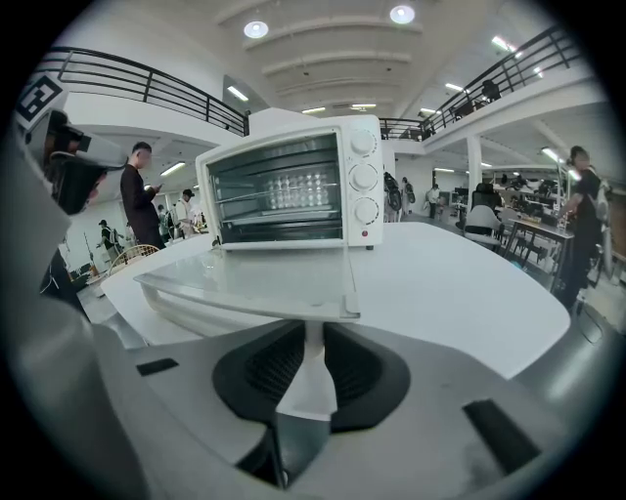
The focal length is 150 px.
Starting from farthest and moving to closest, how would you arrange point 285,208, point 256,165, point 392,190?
1. point 392,190
2. point 285,208
3. point 256,165

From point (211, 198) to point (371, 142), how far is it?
0.387 meters

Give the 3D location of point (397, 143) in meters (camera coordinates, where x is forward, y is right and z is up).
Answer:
(4.223, 3.031, 3.699)

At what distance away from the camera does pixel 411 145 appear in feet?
13.686

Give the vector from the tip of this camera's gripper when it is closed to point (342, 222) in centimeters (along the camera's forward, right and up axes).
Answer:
(18.7, 6.7, 10.1)

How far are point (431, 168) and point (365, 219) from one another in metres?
8.197

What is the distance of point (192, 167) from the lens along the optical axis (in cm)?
389.7

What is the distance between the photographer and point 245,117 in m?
3.491

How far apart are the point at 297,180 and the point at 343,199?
0.301 metres

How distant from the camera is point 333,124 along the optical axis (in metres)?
0.229

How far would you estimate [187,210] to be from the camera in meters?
2.496

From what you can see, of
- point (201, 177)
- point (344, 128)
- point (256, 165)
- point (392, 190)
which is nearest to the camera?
point (344, 128)

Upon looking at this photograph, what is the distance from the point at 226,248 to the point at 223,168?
0.220 meters

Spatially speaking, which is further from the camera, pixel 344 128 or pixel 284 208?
pixel 284 208

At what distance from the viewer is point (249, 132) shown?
3.654 m

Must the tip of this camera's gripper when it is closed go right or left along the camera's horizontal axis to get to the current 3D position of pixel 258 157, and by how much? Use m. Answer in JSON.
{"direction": "left", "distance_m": 0.128}

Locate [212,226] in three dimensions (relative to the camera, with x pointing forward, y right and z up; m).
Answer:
(0.347, -0.269, 0.053)

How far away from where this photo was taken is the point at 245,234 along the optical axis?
0.376 m

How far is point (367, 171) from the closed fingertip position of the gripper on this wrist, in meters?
0.256

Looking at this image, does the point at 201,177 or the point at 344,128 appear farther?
the point at 201,177

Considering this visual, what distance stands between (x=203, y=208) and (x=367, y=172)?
393 mm

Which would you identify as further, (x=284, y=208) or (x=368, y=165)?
(x=284, y=208)

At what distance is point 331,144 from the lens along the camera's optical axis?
28.0 cm

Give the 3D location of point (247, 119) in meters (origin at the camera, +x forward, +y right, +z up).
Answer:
(3.530, -2.041, 3.952)

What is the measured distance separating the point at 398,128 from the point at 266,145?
263.86 inches

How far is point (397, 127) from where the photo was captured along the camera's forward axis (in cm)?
426.2
